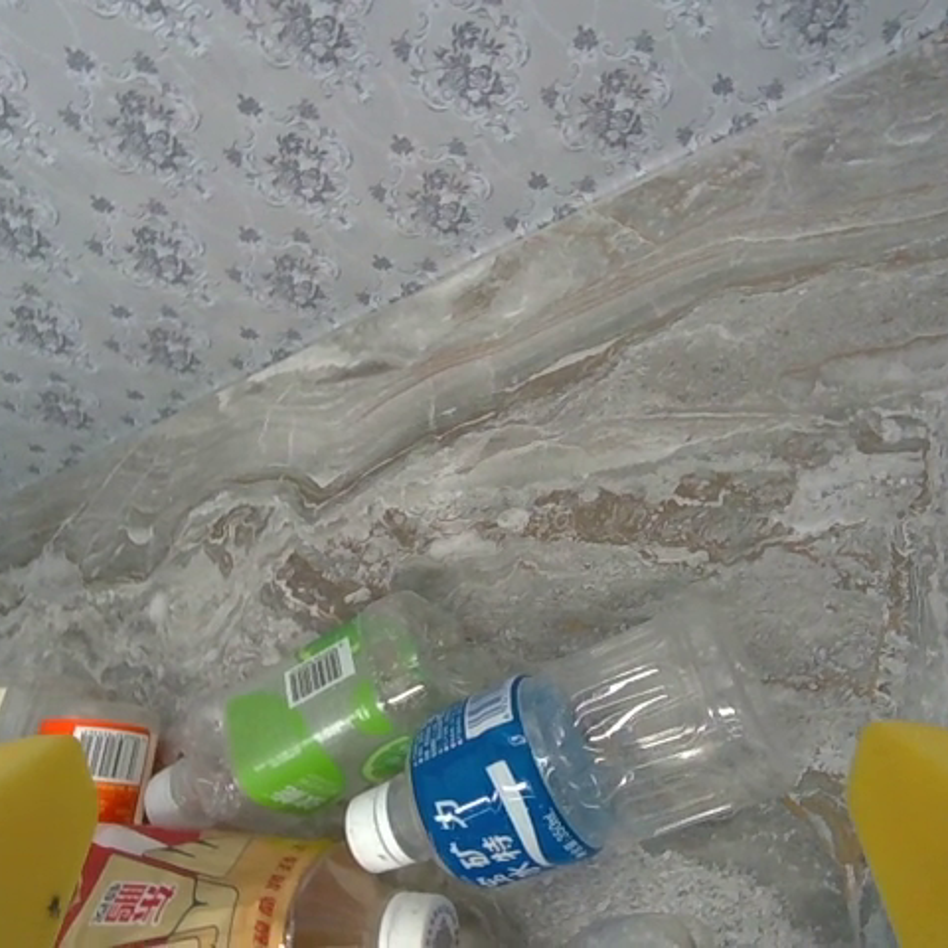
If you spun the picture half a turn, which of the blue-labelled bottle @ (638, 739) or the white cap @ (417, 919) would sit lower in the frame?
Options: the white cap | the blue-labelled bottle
the blue-labelled bottle

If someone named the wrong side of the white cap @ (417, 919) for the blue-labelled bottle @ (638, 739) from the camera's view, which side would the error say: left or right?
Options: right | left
left

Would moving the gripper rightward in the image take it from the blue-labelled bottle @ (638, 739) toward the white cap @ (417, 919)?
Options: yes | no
no

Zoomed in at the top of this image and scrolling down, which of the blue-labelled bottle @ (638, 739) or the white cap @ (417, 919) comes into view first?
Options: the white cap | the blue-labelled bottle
the blue-labelled bottle

